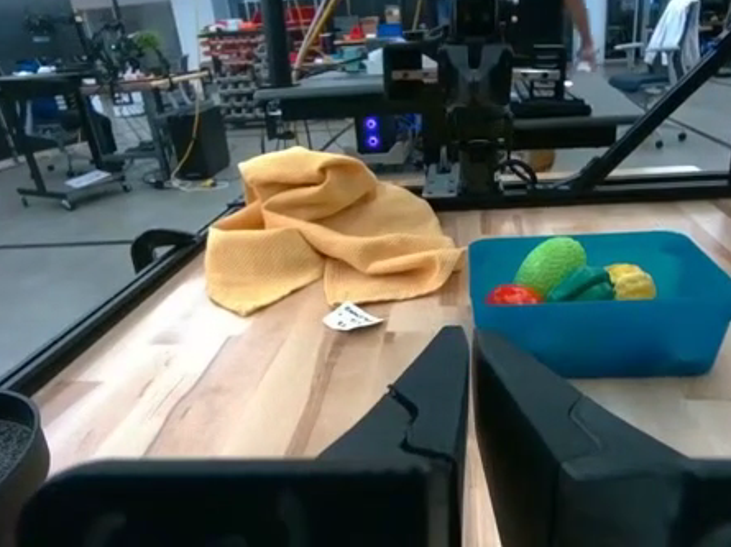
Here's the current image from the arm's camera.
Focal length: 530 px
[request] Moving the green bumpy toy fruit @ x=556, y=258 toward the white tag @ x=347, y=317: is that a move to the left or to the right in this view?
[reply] left
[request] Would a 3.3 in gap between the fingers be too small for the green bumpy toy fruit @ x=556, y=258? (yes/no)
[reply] no
